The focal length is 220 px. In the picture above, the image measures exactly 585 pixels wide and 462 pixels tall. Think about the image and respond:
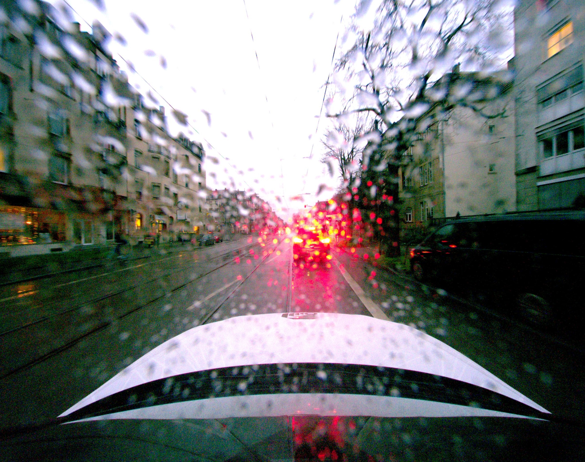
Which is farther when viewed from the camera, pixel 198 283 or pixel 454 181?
pixel 454 181

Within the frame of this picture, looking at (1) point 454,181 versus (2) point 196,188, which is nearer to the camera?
(1) point 454,181

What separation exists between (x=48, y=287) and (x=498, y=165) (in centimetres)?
3268

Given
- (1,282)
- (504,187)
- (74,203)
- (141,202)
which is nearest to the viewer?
(1,282)

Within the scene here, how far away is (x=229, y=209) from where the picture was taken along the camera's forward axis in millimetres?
62805

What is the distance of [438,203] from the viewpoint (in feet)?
72.4

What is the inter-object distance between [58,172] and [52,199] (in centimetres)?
469

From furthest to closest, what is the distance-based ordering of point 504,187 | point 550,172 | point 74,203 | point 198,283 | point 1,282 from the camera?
point 504,187
point 74,203
point 550,172
point 1,282
point 198,283

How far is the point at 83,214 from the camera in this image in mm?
18649

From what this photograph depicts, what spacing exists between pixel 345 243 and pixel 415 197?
42.0ft

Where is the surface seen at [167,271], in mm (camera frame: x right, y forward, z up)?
(-5220, 8870, -1650)

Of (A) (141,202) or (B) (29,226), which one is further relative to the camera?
(A) (141,202)

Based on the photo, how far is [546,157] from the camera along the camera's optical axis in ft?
42.4

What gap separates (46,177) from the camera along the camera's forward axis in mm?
15363

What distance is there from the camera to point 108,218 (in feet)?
64.6

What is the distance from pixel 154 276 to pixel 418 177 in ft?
89.8

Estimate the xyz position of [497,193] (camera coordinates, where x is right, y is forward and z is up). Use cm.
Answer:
(2001, 2183, 353)

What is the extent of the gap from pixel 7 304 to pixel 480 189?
30655mm

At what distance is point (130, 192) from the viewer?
23343 mm

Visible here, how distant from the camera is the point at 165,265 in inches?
407

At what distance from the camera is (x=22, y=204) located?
1389 centimetres

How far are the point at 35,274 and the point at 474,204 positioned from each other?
31.3m

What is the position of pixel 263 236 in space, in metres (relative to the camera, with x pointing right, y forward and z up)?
(-8.04, 52.42, -1.61)
